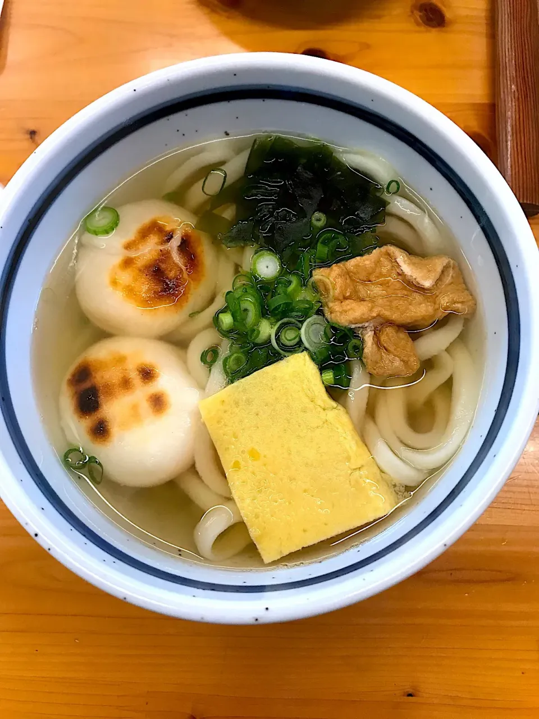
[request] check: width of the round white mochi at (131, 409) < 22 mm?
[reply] No
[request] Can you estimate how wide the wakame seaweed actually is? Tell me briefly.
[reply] About 59 mm, judging by the image.
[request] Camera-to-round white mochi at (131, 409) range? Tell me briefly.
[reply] Approximately 234 mm.
